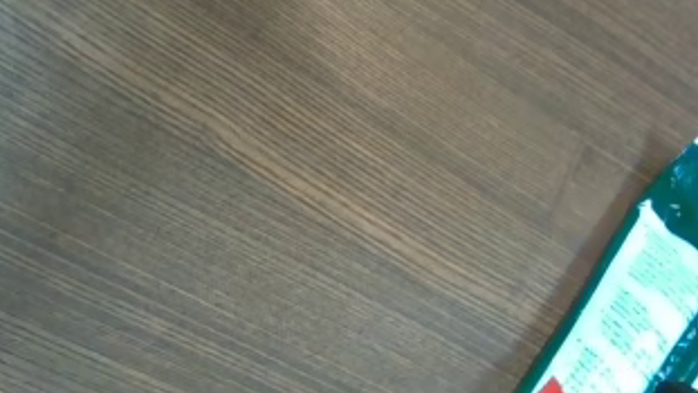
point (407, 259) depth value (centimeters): 32.7
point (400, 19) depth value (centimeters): 33.3
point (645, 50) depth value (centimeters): 38.7
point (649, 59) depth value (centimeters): 38.8
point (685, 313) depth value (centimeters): 36.7
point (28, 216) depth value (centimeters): 26.5
